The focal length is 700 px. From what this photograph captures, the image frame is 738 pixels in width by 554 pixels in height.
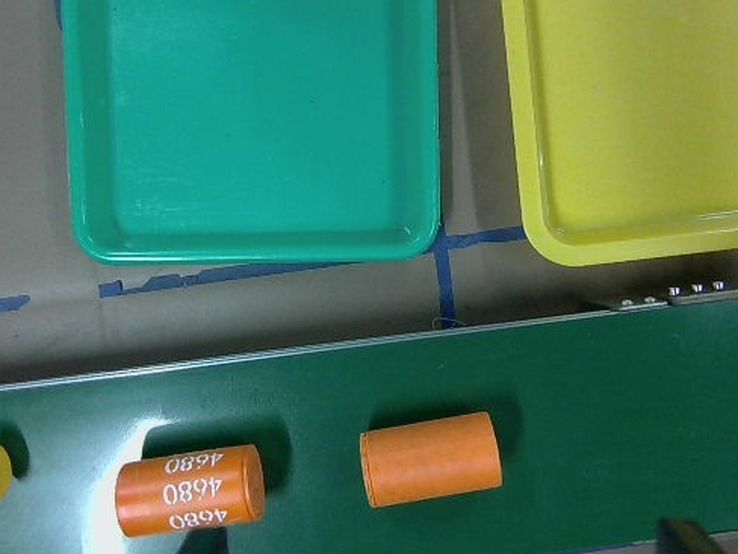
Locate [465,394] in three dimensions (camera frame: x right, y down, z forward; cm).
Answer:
(6.1, 7.5, 44.5)

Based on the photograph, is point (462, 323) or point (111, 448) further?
point (462, 323)

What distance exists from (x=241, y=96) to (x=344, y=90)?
73 mm

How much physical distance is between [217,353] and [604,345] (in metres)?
0.271

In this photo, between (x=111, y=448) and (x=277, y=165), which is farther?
(x=277, y=165)

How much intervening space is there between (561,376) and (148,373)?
26.2 cm

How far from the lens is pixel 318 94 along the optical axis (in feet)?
1.646

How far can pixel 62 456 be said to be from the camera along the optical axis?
0.457 meters

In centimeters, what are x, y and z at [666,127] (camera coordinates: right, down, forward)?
(21.1, -10.6, 49.6)

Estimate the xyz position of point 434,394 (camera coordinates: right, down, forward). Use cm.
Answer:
(4.2, 7.5, 44.6)

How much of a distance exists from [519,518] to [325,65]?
33.4 cm

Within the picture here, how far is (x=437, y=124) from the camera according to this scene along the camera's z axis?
479mm

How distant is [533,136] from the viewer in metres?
0.471

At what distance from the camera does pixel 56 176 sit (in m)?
0.512

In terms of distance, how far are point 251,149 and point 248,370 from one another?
0.161 meters

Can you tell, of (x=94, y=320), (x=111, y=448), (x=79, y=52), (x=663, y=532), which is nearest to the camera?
(x=663, y=532)

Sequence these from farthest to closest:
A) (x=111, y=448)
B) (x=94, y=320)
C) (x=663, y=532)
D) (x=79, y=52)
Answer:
(x=94, y=320) > (x=79, y=52) > (x=111, y=448) > (x=663, y=532)

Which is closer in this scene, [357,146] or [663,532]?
[663,532]

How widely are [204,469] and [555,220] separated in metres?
0.291

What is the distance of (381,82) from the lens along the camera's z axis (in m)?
0.500

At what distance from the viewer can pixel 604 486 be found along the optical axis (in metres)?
0.444

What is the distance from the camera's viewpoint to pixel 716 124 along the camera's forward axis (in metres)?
0.495

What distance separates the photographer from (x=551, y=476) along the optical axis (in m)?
0.445
